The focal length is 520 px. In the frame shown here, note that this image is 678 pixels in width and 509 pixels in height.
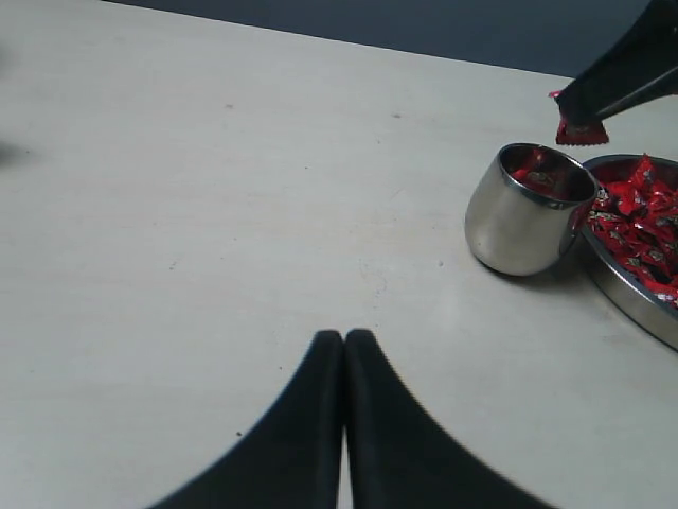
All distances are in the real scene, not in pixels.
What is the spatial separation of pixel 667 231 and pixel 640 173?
2.65 inches

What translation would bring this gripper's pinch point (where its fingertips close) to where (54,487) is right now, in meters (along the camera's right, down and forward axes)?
(-0.126, 0.081, 0.112)

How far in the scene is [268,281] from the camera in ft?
1.15

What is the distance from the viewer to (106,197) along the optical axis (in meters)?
0.38

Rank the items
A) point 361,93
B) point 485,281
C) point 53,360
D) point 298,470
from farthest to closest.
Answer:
point 361,93 > point 485,281 > point 53,360 > point 298,470

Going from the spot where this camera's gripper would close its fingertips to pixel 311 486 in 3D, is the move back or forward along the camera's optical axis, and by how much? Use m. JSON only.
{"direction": "back", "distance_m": 0.055}

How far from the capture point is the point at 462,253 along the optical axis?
41.1cm

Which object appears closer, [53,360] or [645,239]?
[53,360]

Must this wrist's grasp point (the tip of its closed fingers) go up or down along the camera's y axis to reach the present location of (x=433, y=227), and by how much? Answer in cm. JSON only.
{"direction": "up", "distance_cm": 3.5}

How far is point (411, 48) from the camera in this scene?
82.4 centimetres

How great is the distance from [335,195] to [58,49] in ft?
1.09

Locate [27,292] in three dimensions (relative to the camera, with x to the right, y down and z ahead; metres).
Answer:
(-0.180, 0.036, 0.306)

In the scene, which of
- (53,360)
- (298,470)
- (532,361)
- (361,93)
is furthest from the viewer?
(361,93)

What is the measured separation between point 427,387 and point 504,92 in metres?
0.48

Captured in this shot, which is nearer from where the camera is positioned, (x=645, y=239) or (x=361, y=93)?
(x=645, y=239)

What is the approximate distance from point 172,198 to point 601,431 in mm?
326

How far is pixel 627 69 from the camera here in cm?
29.9

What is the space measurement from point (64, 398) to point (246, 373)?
90 millimetres

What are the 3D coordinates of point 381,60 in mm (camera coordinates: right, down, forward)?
(58, -219, 675)

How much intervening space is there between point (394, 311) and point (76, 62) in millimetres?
405

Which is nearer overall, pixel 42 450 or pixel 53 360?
pixel 42 450

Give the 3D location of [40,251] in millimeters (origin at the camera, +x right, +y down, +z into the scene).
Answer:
(-186, 13, 331)

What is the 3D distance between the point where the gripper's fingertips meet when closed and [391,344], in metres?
0.22

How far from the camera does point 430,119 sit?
1.903ft

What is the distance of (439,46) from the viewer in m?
0.83

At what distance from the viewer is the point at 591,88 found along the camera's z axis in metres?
0.32

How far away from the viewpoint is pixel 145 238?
1.177 feet
